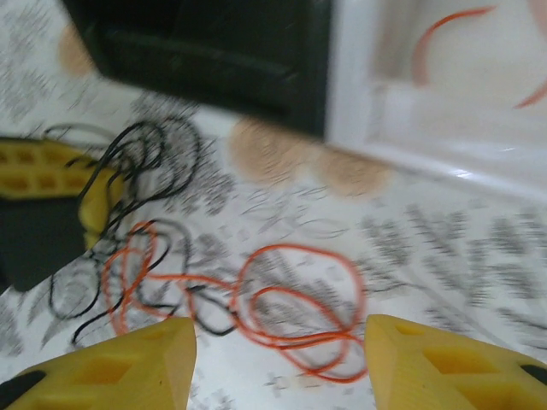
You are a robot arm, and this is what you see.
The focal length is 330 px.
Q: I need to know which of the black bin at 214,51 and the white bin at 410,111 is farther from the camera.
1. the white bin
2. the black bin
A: 2
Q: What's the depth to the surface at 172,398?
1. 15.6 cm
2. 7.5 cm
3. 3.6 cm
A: 2
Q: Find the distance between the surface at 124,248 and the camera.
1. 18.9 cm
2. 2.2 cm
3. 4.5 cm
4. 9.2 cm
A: 1
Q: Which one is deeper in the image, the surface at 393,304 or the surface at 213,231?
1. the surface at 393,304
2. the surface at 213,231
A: 2
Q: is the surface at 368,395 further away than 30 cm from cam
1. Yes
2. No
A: 2
